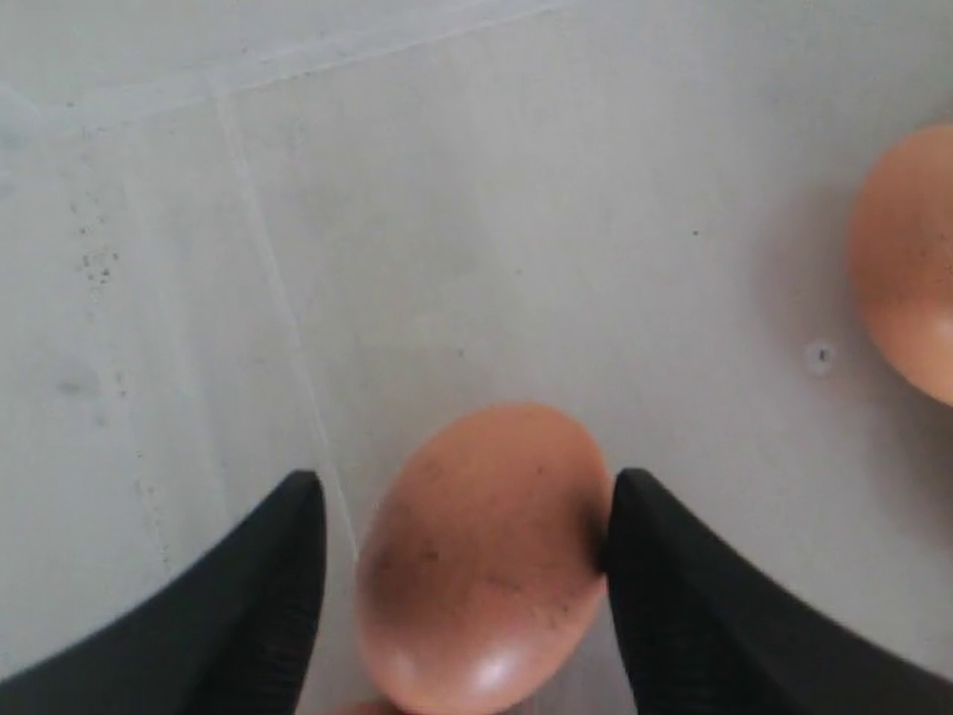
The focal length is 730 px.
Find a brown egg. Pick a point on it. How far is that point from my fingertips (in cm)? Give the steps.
Where the fingertips would meet: pixel (470, 520), depth ≈ 12.0 cm
Brown egg: pixel (481, 587), depth ≈ 10.9 cm
Forward = object depth - fingertip depth = 10.9 - 12.0 = -1.1 cm
Right of the fingertips ≈ 0.2 cm
Down from the fingertips ≈ 0.7 cm
Distance = √(forward² + right² + down²) = √((-1.1)² + 0.2² + 0.7²) = 1.3 cm
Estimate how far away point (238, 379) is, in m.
0.164
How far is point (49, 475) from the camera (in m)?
0.160
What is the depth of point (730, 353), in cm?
17.1
